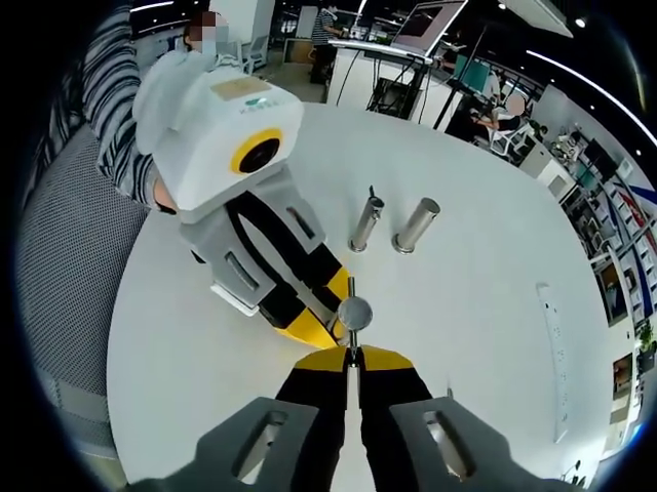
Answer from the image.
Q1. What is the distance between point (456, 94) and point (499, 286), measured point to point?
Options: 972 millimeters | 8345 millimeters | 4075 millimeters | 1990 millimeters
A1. 1990 millimeters

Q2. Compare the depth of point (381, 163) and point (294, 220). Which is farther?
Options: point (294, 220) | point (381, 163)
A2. point (381, 163)

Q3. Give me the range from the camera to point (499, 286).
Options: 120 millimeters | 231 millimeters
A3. 231 millimeters

